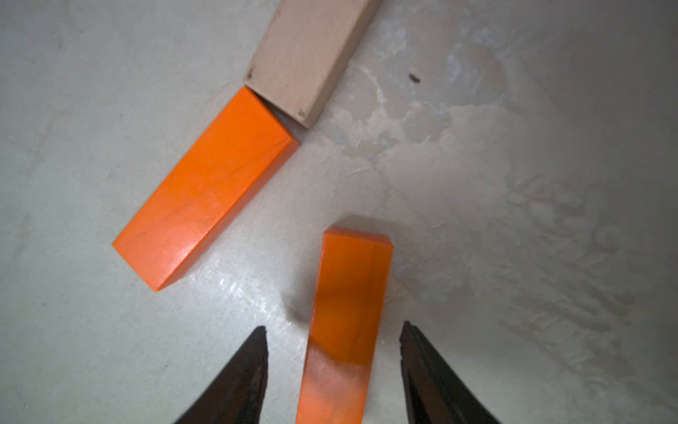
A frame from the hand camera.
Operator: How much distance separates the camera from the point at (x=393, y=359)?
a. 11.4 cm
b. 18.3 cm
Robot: a
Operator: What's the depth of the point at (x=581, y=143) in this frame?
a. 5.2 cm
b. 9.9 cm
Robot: b
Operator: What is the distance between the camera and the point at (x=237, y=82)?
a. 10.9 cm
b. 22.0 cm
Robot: a
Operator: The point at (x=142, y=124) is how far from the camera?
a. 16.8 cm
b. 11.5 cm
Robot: b
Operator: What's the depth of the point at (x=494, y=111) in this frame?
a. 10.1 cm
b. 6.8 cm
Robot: a
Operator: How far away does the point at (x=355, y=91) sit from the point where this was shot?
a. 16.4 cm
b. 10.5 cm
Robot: b
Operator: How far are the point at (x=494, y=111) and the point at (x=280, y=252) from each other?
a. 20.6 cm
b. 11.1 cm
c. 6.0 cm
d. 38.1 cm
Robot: b
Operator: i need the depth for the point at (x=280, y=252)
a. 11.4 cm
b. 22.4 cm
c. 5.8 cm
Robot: a
